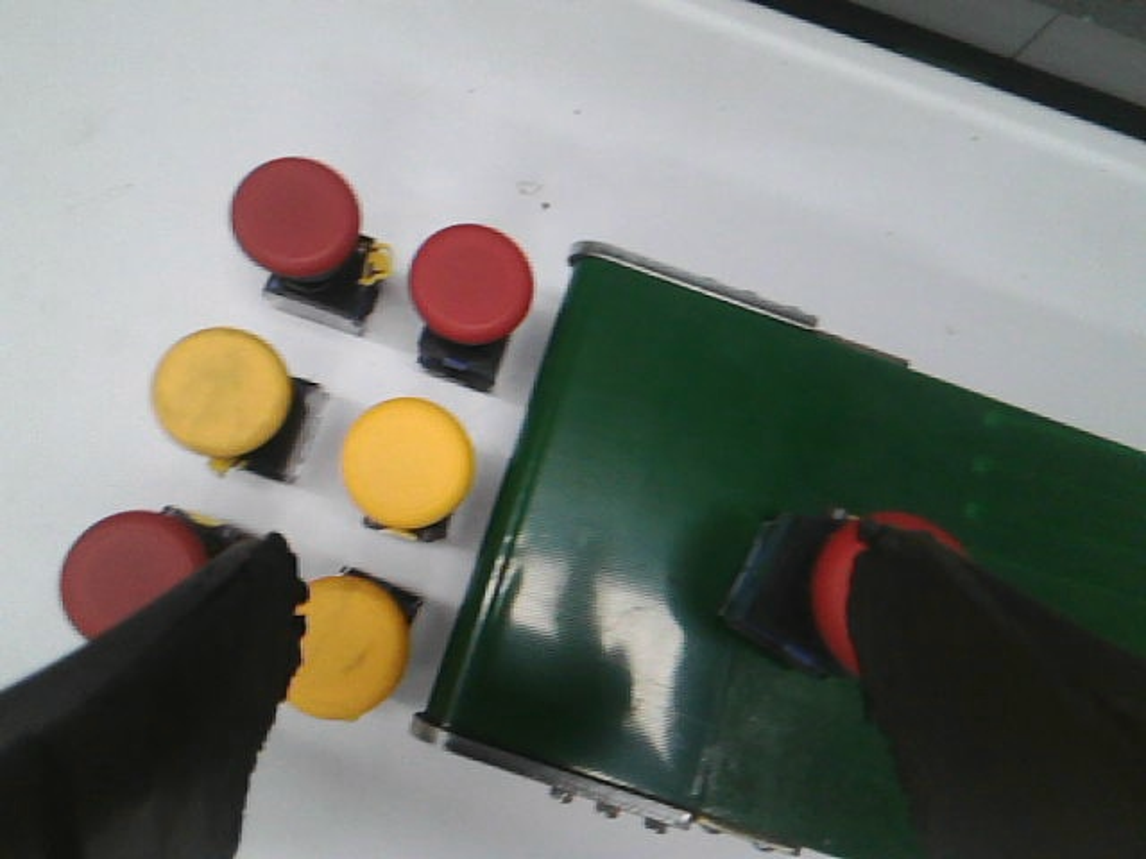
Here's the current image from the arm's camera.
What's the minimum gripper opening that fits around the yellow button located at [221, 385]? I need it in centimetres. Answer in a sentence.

Width-wise, the yellow button located at [221, 385] comes in at 3.8 cm.

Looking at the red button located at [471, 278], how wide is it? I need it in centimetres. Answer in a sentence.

The width of the red button located at [471, 278] is 3.6 cm.

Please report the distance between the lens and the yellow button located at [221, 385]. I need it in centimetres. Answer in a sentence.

The yellow button located at [221, 385] lies at roughly 25.1 cm from the camera.

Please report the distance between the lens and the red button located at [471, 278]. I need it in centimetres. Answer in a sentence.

The red button located at [471, 278] sits 26.5 cm from the camera.

